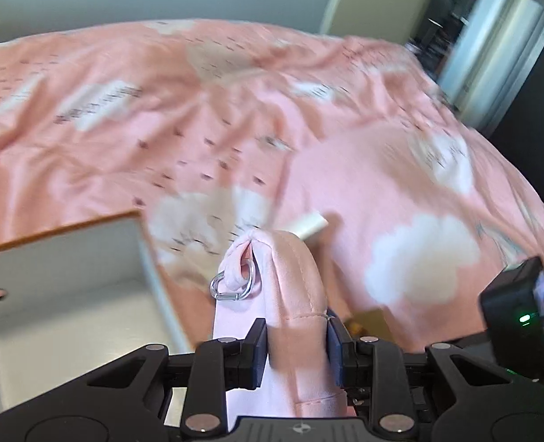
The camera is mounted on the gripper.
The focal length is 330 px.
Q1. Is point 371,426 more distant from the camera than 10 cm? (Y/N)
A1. N

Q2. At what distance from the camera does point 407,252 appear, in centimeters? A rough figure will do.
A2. approx. 36 cm

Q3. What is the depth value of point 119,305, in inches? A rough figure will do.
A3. approx. 13 in

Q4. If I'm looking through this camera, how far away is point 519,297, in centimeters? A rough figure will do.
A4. approx. 13 cm

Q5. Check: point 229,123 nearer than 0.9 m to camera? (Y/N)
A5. Y

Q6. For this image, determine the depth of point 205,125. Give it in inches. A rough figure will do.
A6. approx. 22 in

